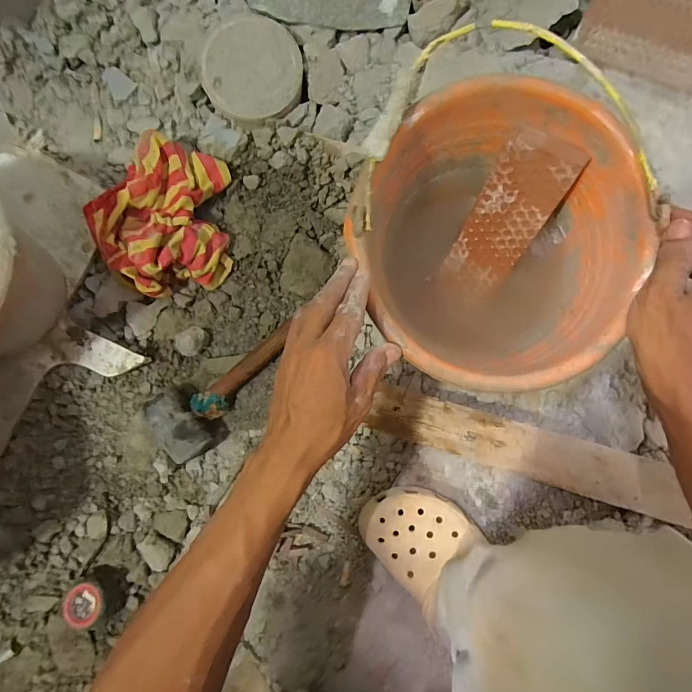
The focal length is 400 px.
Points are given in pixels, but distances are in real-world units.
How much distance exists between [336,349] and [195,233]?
1.112 feet

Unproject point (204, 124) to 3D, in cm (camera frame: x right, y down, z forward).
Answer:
(-22.0, -34.5, 62.0)

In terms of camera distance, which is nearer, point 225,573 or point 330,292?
point 225,573

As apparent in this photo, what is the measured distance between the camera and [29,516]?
558 mm

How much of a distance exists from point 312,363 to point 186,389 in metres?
0.32

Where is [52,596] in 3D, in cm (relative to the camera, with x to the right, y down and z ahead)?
(-40.9, 34.9, 55.7)

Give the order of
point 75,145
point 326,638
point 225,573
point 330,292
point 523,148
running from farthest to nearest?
point 75,145 → point 326,638 → point 523,148 → point 330,292 → point 225,573

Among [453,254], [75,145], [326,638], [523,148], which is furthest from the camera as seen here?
[75,145]

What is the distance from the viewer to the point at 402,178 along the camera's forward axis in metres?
0.42

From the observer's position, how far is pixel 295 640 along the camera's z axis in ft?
1.74

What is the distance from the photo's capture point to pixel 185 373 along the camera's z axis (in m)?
0.58

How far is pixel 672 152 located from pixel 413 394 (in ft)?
1.62

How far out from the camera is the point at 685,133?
1.836ft

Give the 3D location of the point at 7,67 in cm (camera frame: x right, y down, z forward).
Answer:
(-48.4, -39.9, 57.2)

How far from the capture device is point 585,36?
0.55 m

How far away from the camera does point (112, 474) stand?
0.56 metres

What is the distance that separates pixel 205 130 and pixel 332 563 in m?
0.66

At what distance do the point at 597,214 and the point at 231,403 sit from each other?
48.9 centimetres

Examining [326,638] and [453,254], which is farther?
[326,638]

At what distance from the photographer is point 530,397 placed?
0.53 m

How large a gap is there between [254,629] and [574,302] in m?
0.57

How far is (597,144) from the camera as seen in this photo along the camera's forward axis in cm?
37.5

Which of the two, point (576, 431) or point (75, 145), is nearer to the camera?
point (576, 431)
